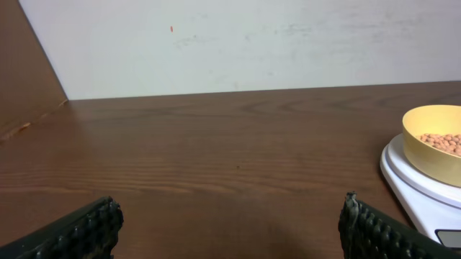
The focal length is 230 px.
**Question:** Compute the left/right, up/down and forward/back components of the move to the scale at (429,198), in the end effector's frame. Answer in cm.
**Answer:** right by 22.2, down by 11.0, forward by 12.8

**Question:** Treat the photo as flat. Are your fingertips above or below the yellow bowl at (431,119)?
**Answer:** below

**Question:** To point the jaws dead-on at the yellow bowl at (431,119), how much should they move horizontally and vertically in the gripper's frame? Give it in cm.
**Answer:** right by 26.6, down by 5.0

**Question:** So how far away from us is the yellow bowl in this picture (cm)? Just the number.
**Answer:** 30.7

